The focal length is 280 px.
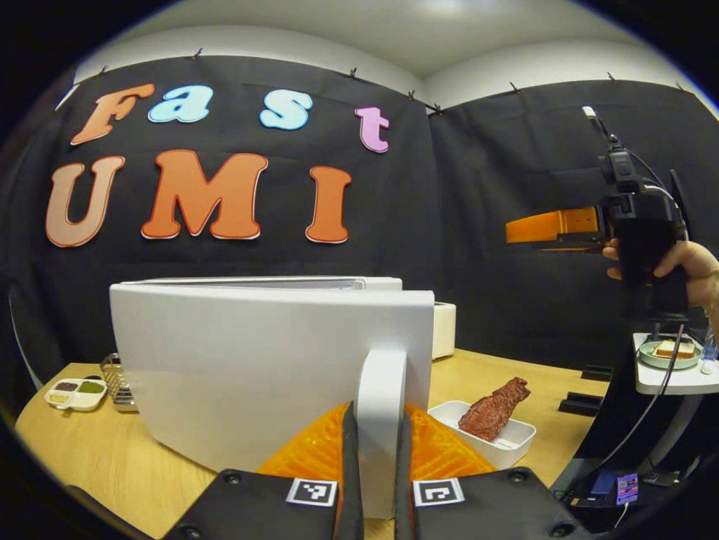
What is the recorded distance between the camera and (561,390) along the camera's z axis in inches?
14.87

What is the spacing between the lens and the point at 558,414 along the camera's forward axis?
0.962ft

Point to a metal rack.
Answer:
(117, 382)

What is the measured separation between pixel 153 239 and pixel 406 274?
3.011ft

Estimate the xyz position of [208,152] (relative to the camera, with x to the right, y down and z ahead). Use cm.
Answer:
(-47.2, -42.1, 68.2)

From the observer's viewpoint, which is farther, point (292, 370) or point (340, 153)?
point (340, 153)

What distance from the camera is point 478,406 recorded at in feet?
0.917

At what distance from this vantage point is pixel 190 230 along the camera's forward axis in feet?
2.218

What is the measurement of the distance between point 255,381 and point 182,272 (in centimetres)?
71.1

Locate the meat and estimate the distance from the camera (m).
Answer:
(496, 406), 0.267 m

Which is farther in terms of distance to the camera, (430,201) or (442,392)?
(430,201)

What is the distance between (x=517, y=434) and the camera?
0.243 m

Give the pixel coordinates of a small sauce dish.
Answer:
(75, 391)

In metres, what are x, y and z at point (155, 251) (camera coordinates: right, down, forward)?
(-0.585, -0.071, 0.620)

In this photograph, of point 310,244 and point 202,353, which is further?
point 310,244

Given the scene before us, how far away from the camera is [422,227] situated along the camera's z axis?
112.9cm

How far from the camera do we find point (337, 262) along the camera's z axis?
93.2cm

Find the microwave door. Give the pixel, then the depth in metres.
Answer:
(253, 359), 0.127 metres

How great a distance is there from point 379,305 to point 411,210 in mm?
1037

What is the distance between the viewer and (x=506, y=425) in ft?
0.858

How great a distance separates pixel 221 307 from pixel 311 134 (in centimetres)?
94.2
